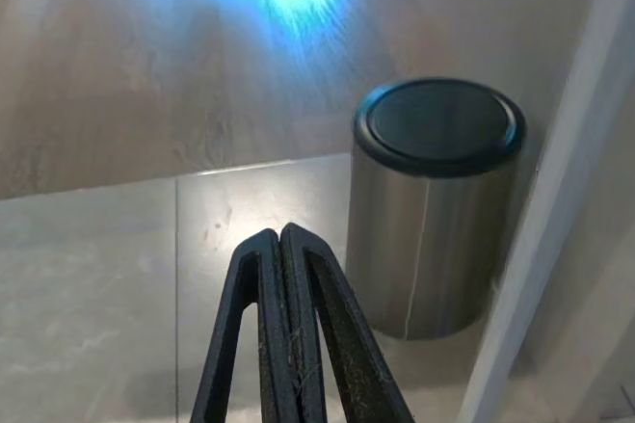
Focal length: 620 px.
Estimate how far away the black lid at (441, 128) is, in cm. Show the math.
Actual size ≈ 19.7 cm
Opposite edges: (354, 128), (524, 128)
Apparent size = 524 - 354 = 170 px
Depth = focal length * actual size / apparent size = 620 * 19.7 / 170 = 71.8 cm
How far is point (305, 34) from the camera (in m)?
1.45
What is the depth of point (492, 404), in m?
0.55
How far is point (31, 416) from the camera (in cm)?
86.5
